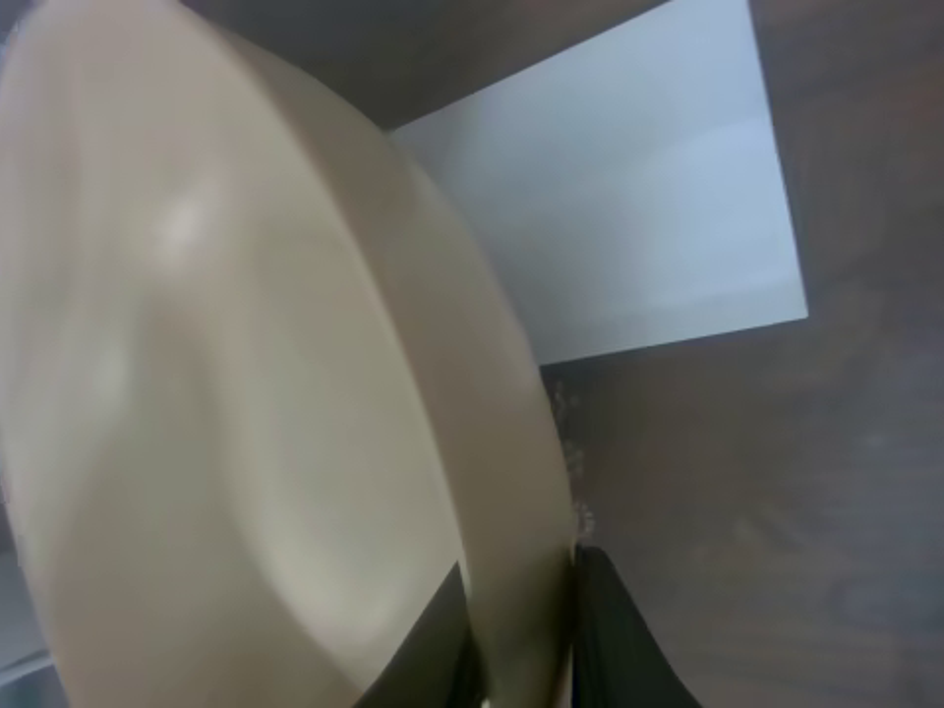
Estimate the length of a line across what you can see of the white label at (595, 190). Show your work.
Physical size ≈ 7.4 cm
Edges: (567, 49), (627, 348)
Size in the image = √((627 - 567)² + (348 - 49)²) = 305 px
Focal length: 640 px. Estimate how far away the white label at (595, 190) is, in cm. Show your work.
Distance = focal length × physical size / size in the image = 640 × 7.4 / 305 = 15.5 cm
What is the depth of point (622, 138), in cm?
15.0
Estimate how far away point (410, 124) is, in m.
0.18
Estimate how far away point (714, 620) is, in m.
0.15
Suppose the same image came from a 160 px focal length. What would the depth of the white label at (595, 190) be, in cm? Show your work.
Distance = focal length × physical size / size in the image = 160 × 7.4 / 305 = 3.9 cm
